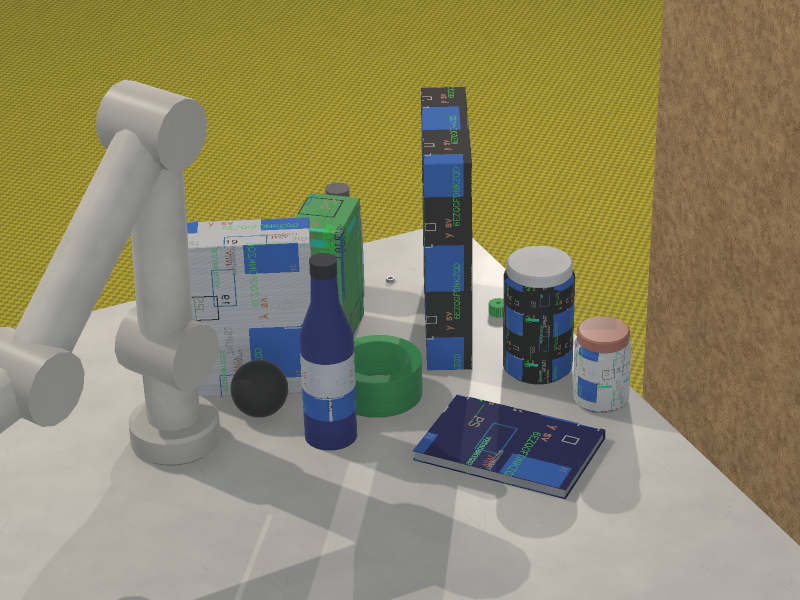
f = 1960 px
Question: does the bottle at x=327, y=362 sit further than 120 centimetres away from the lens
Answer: yes

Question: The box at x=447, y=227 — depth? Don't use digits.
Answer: two hundred twenty-five centimetres

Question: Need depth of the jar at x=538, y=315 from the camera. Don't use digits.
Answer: two hundred twenty-six centimetres

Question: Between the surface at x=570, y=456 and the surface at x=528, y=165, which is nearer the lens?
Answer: the surface at x=570, y=456

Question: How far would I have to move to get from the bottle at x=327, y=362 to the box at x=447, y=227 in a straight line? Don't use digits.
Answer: twenty-two centimetres

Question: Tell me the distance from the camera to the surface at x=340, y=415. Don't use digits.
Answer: two hundred nineteen centimetres

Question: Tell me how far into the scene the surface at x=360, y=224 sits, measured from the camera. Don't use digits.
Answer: two hundred thirty-nine centimetres

